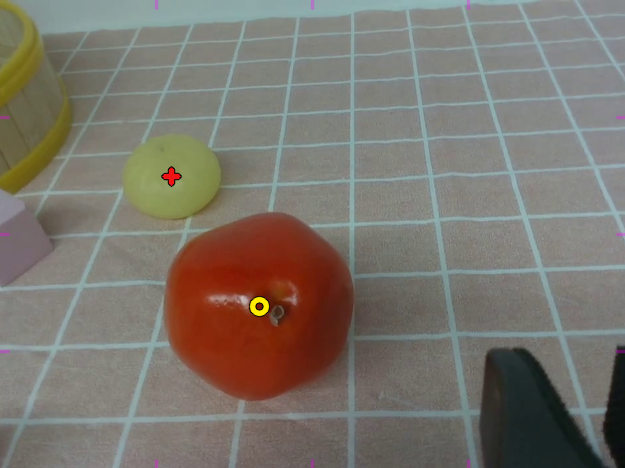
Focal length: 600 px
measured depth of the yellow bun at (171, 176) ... 33.7 cm
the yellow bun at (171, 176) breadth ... 5.5 cm
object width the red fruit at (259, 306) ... 7.7 cm
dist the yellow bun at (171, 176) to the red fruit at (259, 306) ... 14.9 cm
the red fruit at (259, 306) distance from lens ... 21.7 cm
